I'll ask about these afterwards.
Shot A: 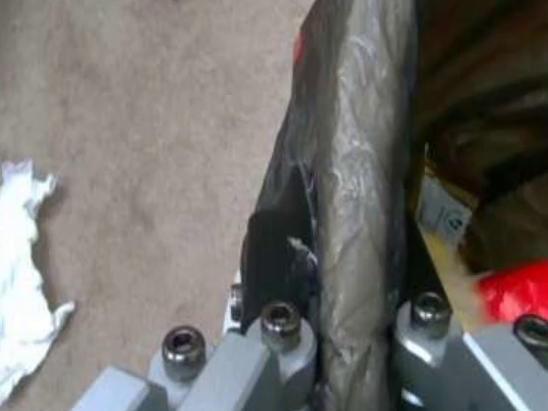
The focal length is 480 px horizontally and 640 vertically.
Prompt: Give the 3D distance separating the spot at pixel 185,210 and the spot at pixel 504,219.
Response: It comes to 343 mm.

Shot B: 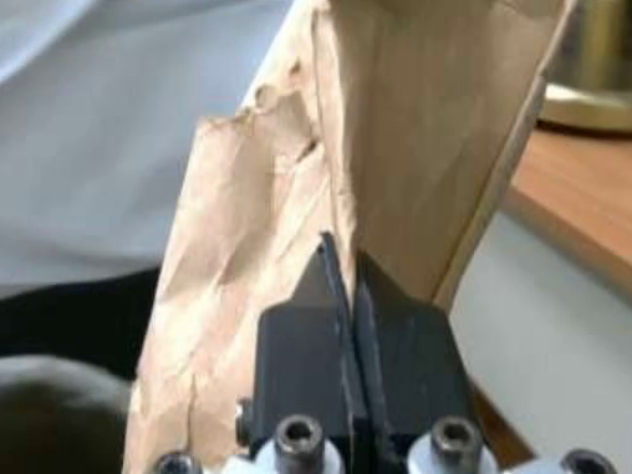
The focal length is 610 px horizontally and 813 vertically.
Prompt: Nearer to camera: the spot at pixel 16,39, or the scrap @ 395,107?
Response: The scrap @ 395,107, it seems.

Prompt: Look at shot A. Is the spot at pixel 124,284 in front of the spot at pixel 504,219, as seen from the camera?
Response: nope

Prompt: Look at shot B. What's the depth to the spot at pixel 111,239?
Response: I'd estimate 594 mm.

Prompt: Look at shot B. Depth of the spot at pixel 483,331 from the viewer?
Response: Its depth is about 517 mm.

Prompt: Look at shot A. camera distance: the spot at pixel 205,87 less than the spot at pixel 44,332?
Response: nope

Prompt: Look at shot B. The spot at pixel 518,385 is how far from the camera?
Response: Close to 479 mm.

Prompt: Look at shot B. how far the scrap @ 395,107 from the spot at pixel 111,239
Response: Approximately 493 mm.

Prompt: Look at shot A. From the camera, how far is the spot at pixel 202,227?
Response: Looks like 540 mm.

